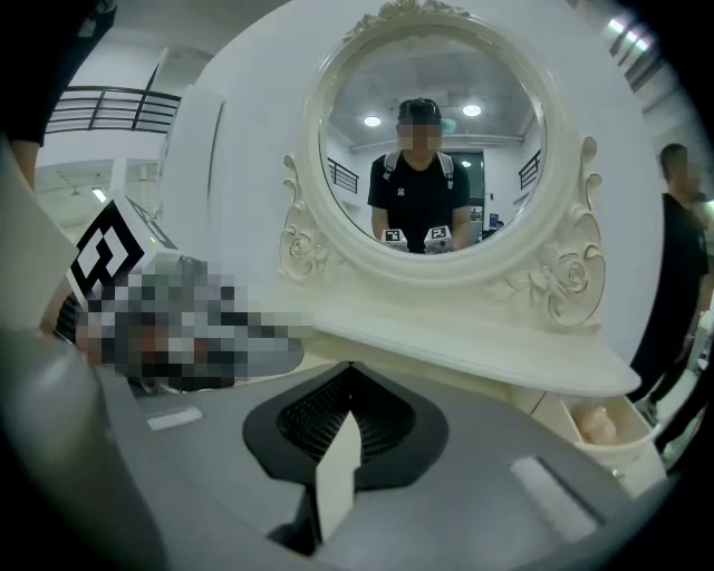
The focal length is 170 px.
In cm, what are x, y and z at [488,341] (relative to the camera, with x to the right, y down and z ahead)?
(17.8, 8.0, 18.5)

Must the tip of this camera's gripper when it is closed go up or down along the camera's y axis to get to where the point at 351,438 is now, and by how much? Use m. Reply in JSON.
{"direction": "down", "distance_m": 0.124}

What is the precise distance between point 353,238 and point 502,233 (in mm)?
241

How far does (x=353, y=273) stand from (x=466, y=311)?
0.698 feet

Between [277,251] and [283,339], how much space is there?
1.285ft

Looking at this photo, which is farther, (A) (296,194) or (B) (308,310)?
(A) (296,194)

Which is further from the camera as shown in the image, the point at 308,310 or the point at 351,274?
the point at 351,274

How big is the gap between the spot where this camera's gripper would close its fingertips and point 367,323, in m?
0.133

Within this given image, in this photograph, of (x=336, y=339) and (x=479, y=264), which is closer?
(x=479, y=264)

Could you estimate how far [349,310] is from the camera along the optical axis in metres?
0.283

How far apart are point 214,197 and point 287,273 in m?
0.697

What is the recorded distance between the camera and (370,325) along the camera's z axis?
233 millimetres

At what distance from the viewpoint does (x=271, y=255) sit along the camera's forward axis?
1.569 feet

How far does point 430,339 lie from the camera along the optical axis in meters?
0.197

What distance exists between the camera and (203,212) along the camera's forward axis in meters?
0.712

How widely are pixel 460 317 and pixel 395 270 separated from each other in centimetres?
13.2

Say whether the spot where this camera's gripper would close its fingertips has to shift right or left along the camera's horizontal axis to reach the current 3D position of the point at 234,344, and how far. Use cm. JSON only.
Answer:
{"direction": "left", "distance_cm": 7.3}

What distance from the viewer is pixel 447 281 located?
0.777ft

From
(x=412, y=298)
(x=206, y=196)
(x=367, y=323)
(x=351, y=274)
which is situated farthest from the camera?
(x=206, y=196)

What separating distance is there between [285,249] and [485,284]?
423 millimetres

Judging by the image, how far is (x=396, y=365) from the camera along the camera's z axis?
269mm

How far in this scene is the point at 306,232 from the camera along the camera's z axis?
0.361 metres

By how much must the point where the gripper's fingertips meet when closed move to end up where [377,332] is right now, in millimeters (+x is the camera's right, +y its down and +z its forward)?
(37, 13, 107)

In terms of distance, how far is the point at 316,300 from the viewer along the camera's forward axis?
0.320 meters

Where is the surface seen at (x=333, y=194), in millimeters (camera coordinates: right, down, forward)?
(-47, -186, 336)

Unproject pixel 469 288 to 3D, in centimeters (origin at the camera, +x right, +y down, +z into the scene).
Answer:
(17.4, 1.0, 22.9)

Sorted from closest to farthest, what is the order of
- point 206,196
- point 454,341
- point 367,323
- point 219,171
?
point 454,341
point 367,323
point 219,171
point 206,196
